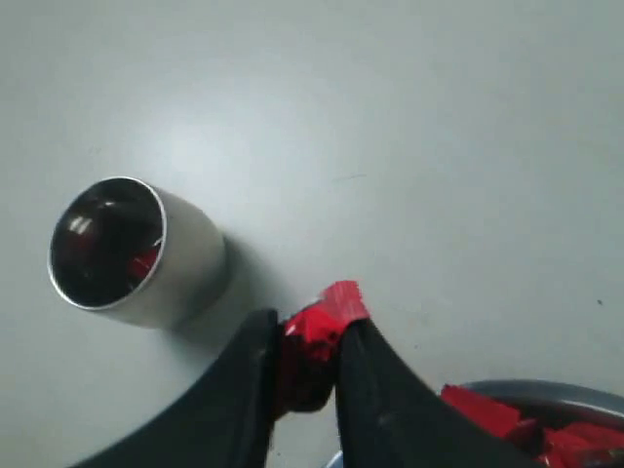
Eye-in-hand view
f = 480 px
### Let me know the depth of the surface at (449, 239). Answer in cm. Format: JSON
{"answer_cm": 26.5}

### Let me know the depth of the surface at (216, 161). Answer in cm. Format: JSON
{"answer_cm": 32.4}

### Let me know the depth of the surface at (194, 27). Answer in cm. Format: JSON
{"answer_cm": 36.7}

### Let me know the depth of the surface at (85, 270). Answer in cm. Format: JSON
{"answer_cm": 25.5}

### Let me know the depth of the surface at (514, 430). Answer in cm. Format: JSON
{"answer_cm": 20.5}

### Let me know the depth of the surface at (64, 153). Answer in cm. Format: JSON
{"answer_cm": 36.5}

